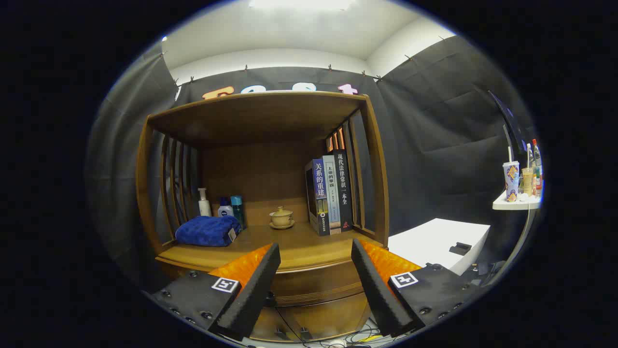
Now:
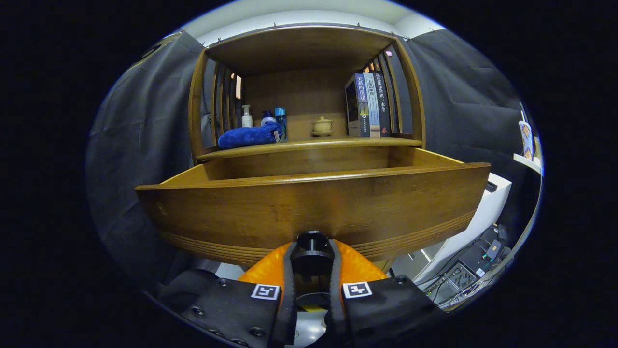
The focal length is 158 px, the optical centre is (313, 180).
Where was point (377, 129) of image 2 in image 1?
[338, 226]
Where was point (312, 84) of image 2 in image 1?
[270, 163]
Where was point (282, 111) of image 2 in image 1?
[238, 200]
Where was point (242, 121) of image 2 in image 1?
[199, 207]
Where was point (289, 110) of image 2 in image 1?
[247, 195]
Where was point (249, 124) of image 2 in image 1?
[206, 211]
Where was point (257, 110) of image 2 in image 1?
[214, 195]
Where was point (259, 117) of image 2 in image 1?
[216, 202]
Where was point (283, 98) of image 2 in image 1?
[241, 179]
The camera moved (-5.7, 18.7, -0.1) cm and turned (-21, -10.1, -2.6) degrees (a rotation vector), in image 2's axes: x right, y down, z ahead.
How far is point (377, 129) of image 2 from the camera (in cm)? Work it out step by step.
Same point in image 1: (338, 226)
Lens distortion: too large to triangulate
Depth ≈ 47.3 cm
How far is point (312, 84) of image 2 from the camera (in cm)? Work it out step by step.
Same point in image 1: (270, 163)
Lens distortion: too large to triangulate
Depth ≈ 61.4 cm
